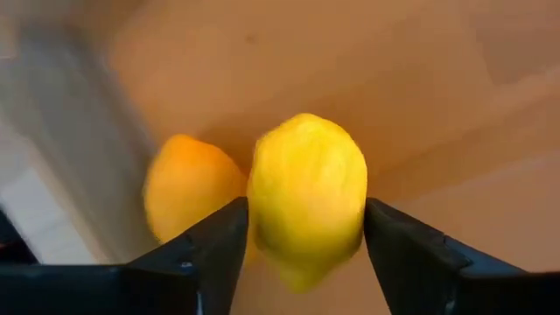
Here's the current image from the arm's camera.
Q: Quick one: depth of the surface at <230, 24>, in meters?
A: It's 0.154 m away.
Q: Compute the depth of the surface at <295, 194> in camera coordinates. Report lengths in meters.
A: Approximately 0.098 m.
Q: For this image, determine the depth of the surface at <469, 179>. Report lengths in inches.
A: It's about 5.6 in away.
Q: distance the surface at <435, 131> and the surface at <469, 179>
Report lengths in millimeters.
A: 31 mm or so.
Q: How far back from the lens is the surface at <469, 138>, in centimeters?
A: Around 13.7 cm.
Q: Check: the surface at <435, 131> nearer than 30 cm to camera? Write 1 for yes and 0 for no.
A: 1
